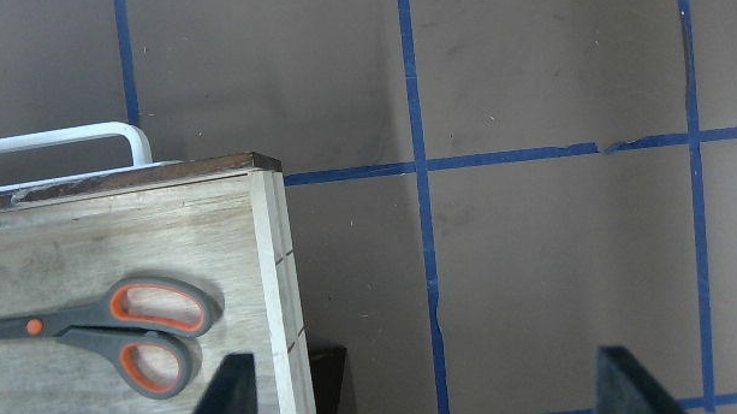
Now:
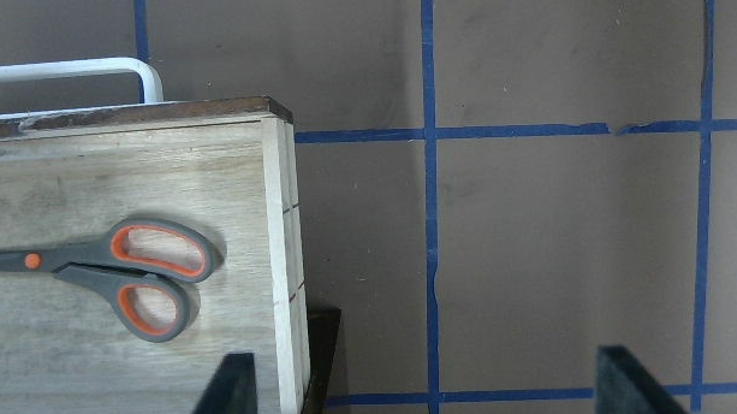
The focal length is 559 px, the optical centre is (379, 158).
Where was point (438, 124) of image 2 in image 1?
[428, 156]
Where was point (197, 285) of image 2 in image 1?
[198, 339]
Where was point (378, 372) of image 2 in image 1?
[388, 408]
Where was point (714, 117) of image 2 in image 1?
[701, 128]
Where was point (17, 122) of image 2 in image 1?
[10, 194]
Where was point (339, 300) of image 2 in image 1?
[343, 338]
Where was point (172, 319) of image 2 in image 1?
[175, 375]
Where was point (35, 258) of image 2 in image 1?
[37, 323]
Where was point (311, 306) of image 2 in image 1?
[315, 347]
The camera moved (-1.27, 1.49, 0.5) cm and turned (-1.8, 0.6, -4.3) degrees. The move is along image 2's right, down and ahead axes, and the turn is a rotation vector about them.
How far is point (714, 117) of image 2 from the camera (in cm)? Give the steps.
Same point in image 1: (701, 128)
Lens distortion: small
Without the rotation = (701, 128) rotated by (1.8, -0.6, 4.3) degrees = (696, 135)
Parallax in x = 696 - 714 = -18 px
Pixels from centre = 696 - 379 = 317 px
Depth = (focal length * move right - pixels from centre * move ahead) / parallax = (559 * (-1.27) - 317 * 0.5) / (-18) = (-709.93 - 158.5) / (-18) = -868.43 / (-18) = 48.2 cm
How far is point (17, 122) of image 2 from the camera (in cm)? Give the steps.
Same point in image 1: (10, 194)
Lens distortion: small
Without the rotation = (10, 194) rotated by (1.8, -0.6, 4.3) degrees = (1, 148)
Parallax in y = 148 - 122 = 26 px
Pixels from centre = 148 - 158 = -10 px
Depth = (focal length * move down - pixels from centre * move ahead) / parallax = (559 * 1.49 - (-10) * 0.5) / 26 = (832.91 - (-5)) / 26 = 837.91 / 26 = 32.2 cm
